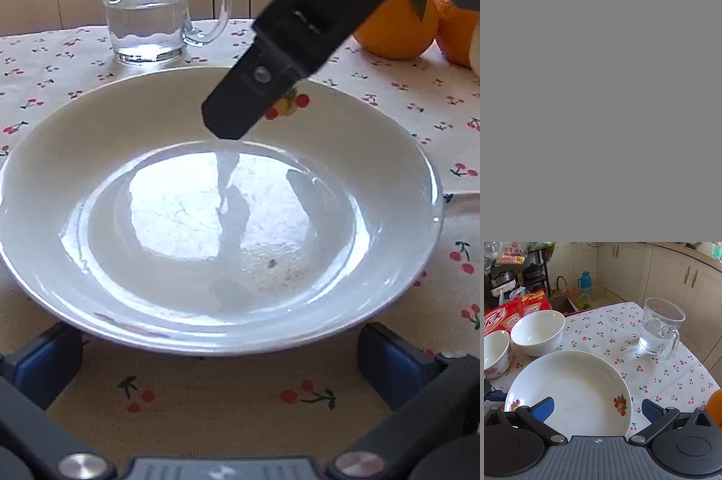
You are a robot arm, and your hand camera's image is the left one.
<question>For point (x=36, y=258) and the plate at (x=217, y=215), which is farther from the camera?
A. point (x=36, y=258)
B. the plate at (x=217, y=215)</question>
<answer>B.</answer>
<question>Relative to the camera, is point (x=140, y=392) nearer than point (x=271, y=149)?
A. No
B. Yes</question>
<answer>B.</answer>
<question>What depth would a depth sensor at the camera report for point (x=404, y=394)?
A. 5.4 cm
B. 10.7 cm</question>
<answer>B.</answer>
